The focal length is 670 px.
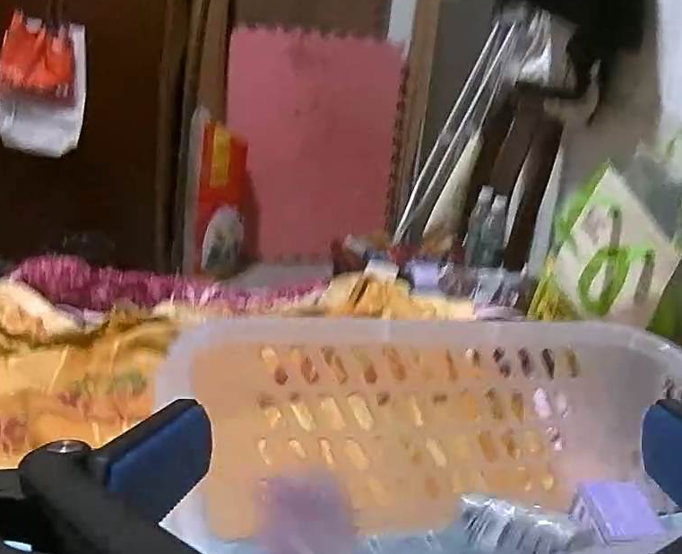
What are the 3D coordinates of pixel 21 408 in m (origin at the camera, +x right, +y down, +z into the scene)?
(-0.465, 0.189, 0.874)

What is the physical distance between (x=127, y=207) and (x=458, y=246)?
3.948ft

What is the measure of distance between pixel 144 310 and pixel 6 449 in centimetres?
39.3

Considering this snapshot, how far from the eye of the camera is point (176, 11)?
2198 millimetres

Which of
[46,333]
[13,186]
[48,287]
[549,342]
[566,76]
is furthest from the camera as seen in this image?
[13,186]

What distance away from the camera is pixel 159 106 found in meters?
2.225

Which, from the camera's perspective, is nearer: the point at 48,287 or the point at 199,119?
the point at 48,287

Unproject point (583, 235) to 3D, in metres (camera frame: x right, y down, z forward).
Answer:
(0.407, -0.069, 1.071)

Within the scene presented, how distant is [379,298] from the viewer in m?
1.256

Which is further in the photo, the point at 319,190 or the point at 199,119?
the point at 319,190

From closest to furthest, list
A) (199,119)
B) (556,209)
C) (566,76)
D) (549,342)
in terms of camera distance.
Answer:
(549,342), (566,76), (556,209), (199,119)

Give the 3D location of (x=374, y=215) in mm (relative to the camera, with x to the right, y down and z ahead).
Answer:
(140, -261, 2849)

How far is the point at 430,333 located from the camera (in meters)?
0.355

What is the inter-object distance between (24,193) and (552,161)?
178.7 cm

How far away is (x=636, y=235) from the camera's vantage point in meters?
0.957

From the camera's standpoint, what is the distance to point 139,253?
2349mm

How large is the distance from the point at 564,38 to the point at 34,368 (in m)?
1.140

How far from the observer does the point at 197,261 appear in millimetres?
2526

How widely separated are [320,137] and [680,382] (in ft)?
8.090

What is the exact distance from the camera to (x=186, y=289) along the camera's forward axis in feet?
4.042

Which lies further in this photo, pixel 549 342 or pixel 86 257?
pixel 86 257

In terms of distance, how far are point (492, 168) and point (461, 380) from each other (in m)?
1.512

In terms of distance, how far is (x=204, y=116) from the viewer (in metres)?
2.431
